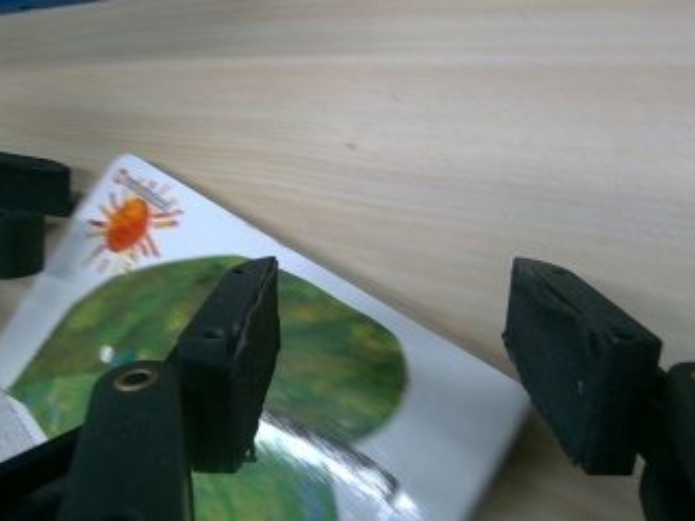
depth at pixel column 372, row 263 = 14.4 cm
pixel column 546, row 496-to-pixel column 31, row 272 depth gap = 5.4 cm
less depth (pixel column 129, row 400 vs pixel column 57, row 70) = Pixel column 129, row 400
measured depth of pixel column 411, row 100 = 15.6 cm
pixel column 394, row 126 distance from viewpoint = 15.6 cm
